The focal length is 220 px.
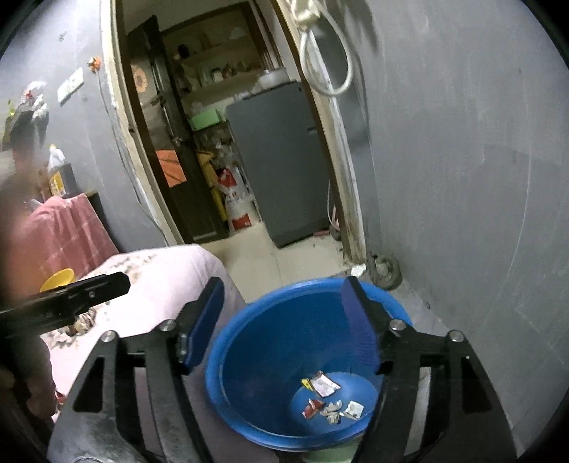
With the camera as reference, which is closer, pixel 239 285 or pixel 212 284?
pixel 212 284

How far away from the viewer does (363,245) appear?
0.884m

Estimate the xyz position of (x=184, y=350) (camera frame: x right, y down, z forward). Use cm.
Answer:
(-3.4, 4.4, 6.4)

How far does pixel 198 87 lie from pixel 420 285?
2.123m

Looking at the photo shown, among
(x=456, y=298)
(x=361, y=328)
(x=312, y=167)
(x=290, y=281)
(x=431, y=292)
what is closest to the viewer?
(x=361, y=328)

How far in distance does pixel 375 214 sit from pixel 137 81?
1.779 meters

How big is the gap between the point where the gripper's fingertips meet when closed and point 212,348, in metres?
0.213

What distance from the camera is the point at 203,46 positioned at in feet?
4.582

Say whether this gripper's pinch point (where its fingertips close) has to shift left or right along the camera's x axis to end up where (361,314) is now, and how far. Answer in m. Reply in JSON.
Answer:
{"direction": "right", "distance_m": 0.034}

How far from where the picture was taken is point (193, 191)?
1.478 meters

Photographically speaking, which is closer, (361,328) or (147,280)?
(361,328)

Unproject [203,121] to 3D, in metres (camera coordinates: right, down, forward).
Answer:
(-0.644, -0.873, 1.591)

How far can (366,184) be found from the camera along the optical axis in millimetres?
772

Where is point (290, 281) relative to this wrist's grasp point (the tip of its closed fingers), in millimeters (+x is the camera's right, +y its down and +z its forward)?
(44, 225, 892)

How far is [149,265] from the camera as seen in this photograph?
1.127ft

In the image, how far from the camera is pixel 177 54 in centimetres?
137.4

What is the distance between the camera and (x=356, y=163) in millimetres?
737

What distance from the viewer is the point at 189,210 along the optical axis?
5.011 ft

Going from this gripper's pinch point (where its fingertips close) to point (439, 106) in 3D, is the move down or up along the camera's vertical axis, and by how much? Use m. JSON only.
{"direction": "up", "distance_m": 0.296}

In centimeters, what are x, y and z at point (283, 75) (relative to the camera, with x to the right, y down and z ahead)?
(1.5, -84.9, 101.7)

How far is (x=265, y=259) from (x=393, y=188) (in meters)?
0.821

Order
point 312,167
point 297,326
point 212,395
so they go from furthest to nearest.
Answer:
point 312,167, point 297,326, point 212,395

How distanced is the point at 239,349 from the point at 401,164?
0.632 metres

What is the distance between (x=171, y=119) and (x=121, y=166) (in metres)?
0.867

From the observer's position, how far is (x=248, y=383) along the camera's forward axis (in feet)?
0.926

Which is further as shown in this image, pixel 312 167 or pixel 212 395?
pixel 312 167

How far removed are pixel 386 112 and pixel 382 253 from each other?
0.599m
